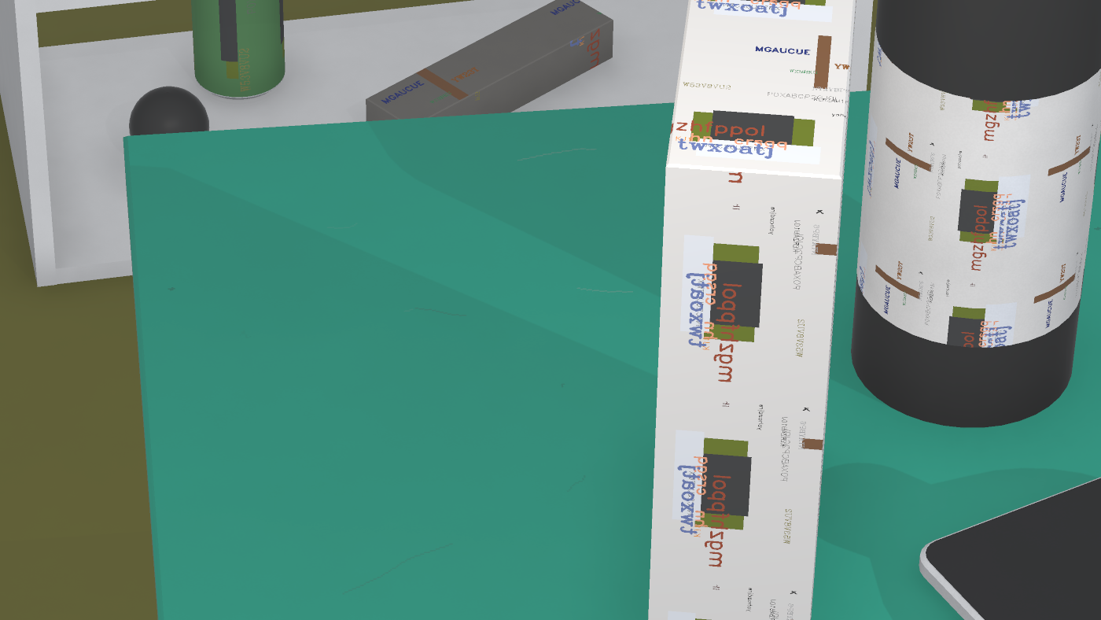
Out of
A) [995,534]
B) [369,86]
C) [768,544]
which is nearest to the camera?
[768,544]

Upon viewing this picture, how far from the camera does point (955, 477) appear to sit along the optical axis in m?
1.554

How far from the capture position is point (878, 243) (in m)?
1.553

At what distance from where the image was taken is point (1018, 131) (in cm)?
149.2

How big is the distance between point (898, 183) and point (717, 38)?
9.91 inches

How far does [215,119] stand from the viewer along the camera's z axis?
2.929 meters

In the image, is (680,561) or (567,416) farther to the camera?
(567,416)

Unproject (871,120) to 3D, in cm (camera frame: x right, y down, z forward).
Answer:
(12.2, -7.2, 153.5)

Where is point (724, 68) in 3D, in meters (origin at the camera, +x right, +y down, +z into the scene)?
(0.055, -0.076, 1.277)

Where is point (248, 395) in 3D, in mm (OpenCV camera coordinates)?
(-118, 33, 1588)

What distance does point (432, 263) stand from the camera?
5.434 ft

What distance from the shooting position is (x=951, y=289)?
1.538 meters

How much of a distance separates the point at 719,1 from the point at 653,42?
171.2 centimetres

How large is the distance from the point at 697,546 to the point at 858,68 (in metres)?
1.530

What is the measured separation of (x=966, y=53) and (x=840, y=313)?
190mm

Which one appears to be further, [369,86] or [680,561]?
[369,86]

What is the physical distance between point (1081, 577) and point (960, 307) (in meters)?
0.117

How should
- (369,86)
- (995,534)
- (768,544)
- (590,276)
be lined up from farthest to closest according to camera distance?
1. (369,86)
2. (590,276)
3. (995,534)
4. (768,544)

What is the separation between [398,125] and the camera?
173.3 centimetres

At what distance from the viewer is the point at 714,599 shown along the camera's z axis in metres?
1.342

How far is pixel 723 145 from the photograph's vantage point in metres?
1.244

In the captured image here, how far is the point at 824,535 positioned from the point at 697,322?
0.274m

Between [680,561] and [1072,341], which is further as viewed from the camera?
[1072,341]
